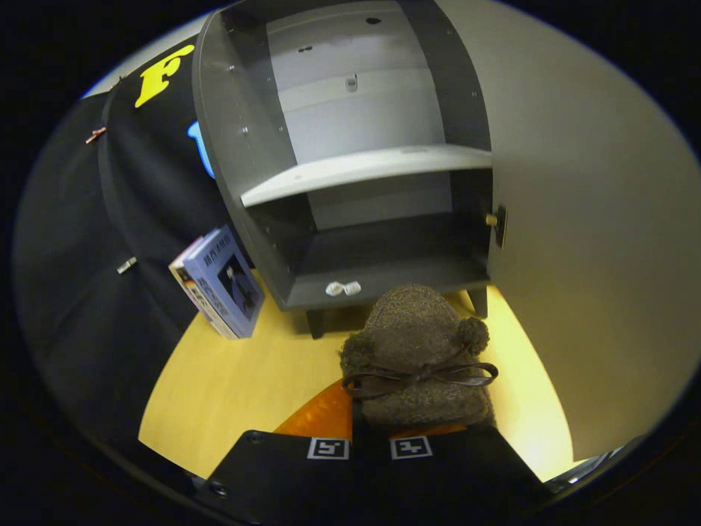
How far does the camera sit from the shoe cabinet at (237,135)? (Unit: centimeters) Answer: 27.0
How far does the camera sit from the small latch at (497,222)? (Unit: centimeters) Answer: 26.2
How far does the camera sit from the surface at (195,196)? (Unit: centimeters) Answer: 65.1
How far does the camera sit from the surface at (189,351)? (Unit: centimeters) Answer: 50.2
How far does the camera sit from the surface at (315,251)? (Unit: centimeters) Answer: 52.9
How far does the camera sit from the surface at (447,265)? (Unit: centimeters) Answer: 38.2
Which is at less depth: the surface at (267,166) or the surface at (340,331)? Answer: surface at (267,166)
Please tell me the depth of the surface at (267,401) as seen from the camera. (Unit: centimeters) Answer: 34.7
